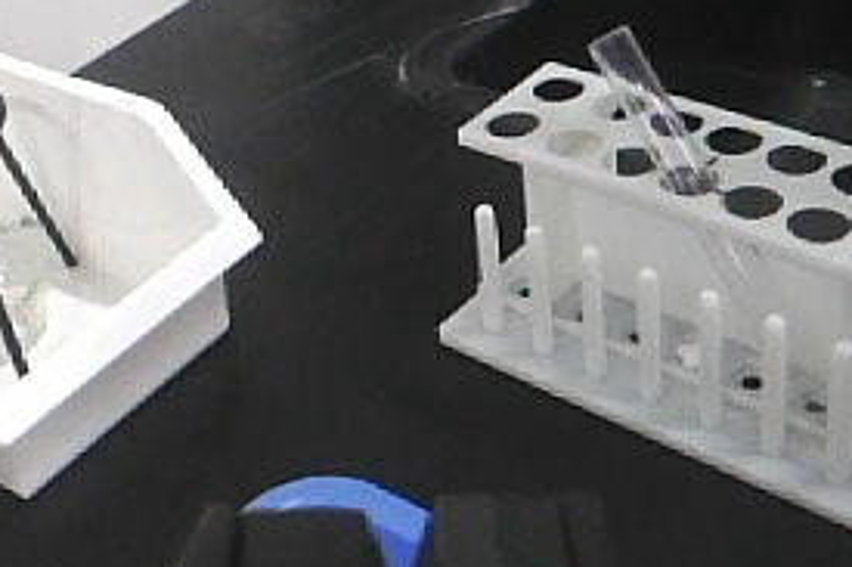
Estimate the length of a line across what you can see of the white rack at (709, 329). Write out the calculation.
Actual size ≈ 13.7 cm
Edges: (672, 444), (775, 126)
Size in pixels = √((775 − 672)² + (444 − 126)²) = 334 px
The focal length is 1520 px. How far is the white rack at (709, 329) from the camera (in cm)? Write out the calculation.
Depth = focal length × actual size ÷ size in pixels = 1520 × 13.7 ÷ 334 = 62.3 cm
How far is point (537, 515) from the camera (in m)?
0.12
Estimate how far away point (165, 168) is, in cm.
68.3
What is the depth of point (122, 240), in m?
0.73
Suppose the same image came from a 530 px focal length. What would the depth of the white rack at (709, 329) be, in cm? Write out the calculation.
Depth = focal length × actual size ÷ size in pixels = 530 × 13.7 ÷ 334 = 21.7 cm
